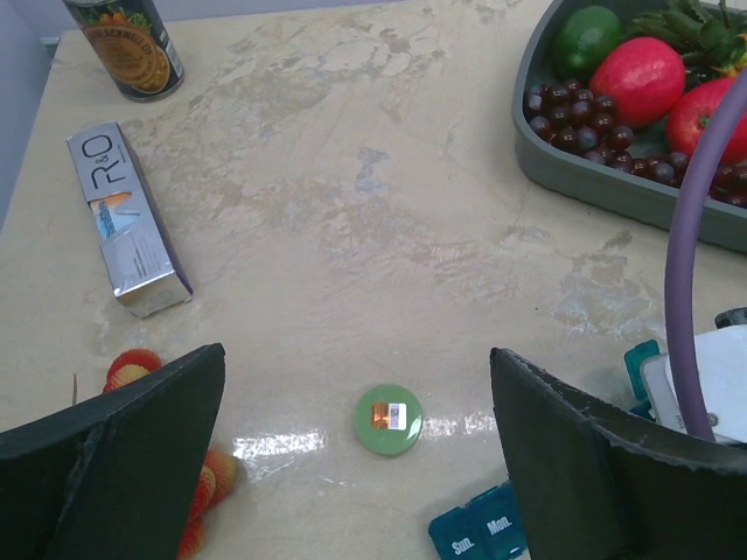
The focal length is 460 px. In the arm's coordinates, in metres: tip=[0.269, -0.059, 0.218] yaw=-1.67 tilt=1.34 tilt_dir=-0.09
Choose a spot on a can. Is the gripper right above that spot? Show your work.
Can: at (125, 32)
Where the gripper would land: (376, 448)
Error right in the image ≈ -0.234 m
Error up in the image ≈ 0.361 m
Image right, in the arm's axes = (cos(yaw), sin(yaw)) = (cos(-1.67), sin(-1.67)) = (-0.099, -0.995)
Image up, in the arm's axes = (-sin(yaw), cos(yaw)) = (0.995, -0.099)
Move = error right · image right + error up · image up = -0.234 · (-0.099, -0.995) + 0.361 · (0.995, -0.099) = (0.382, 0.197) m
Target = tip + move = (0.269, -0.059) + (0.382, 0.197) = (0.651, 0.138) m
Length of the move = √(0.382² + 0.197²) = 0.430 m
Lined up (within 0.02 m)? 0.430 ≥ 0.02, so no
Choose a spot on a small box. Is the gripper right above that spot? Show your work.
Small box: at (146, 273)
Where the gripper would land: (376, 448)
Error right in the image ≈ -0.176 m
Error up in the image ≈ 0.124 m
Image right, in the arm's axes = (cos(yaw), sin(yaw)) = (cos(-1.67), sin(-1.67)) = (-0.099, -0.995)
Image up, in the arm's axes = (-sin(yaw), cos(yaw)) = (0.995, -0.099)
Move = error right · image right + error up · image up = -0.176 · (-0.099, -0.995) + 0.124 · (0.995, -0.099) = (0.141, 0.163) m
Target = tip + move = (0.269, -0.059) + (0.141, 0.163) = (0.410, 0.104) m
Length of the move = √(0.141² + 0.163²) = 0.216 m
Lined up (within 0.02 m)? 0.216 ≥ 0.02, so no
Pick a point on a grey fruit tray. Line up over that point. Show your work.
Grey fruit tray: at (634, 197)
Where the gripper would land: (376, 448)
Error right in the image ≈ 0.214 m
Error up in the image ≈ 0.191 m
Image right, in the arm's axes = (cos(yaw), sin(yaw)) = (cos(-1.67), sin(-1.67)) = (-0.099, -0.995)
Image up, in the arm's axes = (-sin(yaw), cos(yaw)) = (0.995, -0.099)
Move = error right · image right + error up · image up = 0.214 · (-0.099, -0.995) + 0.191 · (0.995, -0.099) = (0.169, -0.232) m
Target = tip + move = (0.269, -0.059) + (0.169, -0.232) = (0.438, -0.291) m
Length of the move = √(0.169² + (-0.232)²) = 0.287 m
Already lined up (within 0.02 m)? 0.287 ≥ 0.02, so no
